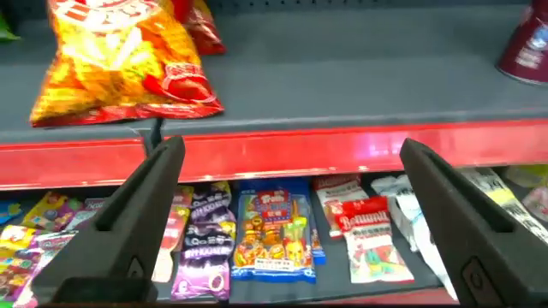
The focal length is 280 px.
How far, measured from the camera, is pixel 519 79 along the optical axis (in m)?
0.274

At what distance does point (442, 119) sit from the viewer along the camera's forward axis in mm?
239

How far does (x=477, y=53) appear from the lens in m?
0.321

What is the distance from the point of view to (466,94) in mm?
260

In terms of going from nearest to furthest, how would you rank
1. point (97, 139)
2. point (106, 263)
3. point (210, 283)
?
point (106, 263) → point (97, 139) → point (210, 283)

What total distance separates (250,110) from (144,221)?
0.165m

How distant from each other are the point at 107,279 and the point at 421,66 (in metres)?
0.332

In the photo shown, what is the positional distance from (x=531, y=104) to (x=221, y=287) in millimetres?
494

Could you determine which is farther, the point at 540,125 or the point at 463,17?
the point at 463,17

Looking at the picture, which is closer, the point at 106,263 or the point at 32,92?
the point at 106,263

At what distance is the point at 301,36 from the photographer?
0.347 metres

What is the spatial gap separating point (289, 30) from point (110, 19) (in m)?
0.221

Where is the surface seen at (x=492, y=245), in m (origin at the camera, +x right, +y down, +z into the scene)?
(0.060, 0.025, 0.075)

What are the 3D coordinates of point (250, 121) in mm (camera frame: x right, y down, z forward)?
(-18, -29, 226)

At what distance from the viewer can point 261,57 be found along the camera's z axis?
0.307m

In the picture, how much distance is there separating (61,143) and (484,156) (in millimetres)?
362

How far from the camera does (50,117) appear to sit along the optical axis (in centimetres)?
21.6

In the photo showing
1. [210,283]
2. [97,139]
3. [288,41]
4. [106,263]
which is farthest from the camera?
[210,283]

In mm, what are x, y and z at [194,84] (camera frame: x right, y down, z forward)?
(-62, -58, 222)

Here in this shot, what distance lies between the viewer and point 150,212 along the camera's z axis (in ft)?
0.288

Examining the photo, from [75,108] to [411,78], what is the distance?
0.303m

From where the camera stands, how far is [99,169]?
0.228m
